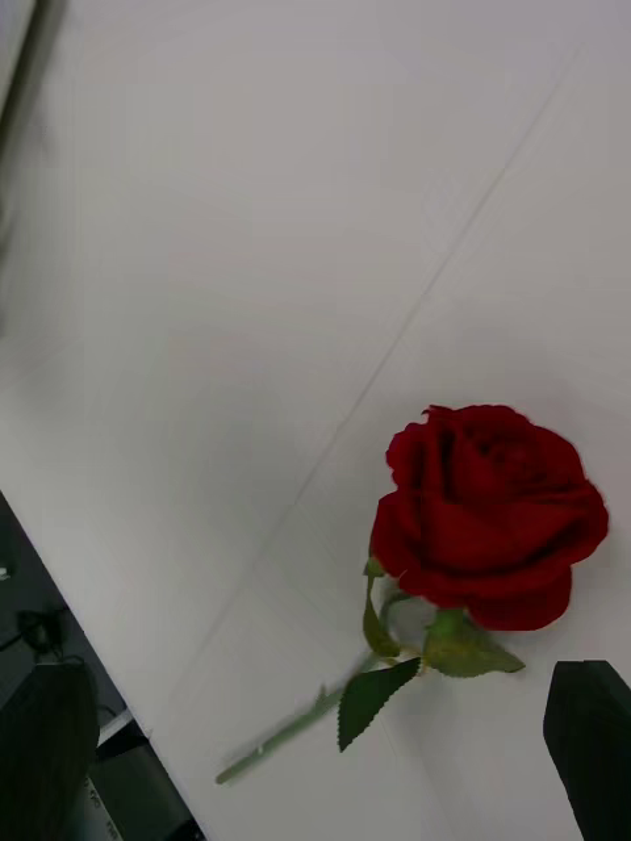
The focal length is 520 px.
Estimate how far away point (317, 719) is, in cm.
29.7
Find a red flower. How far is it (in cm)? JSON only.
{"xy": [502, 518], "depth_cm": 18.2}
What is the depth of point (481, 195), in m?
0.24
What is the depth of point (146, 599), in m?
0.39
